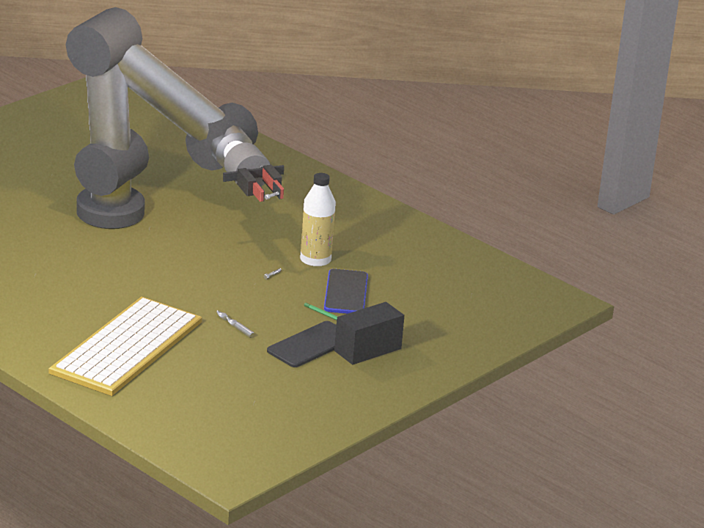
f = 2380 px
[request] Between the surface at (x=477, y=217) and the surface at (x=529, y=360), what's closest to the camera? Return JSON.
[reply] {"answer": "surface at (x=529, y=360)"}
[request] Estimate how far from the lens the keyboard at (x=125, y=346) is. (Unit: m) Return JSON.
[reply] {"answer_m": 4.20}
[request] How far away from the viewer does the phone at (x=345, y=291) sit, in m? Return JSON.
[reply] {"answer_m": 4.44}
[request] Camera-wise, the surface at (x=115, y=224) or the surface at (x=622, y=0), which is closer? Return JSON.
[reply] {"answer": "surface at (x=115, y=224)"}
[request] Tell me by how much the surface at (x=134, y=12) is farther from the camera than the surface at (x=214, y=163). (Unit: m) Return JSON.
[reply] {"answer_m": 2.63}
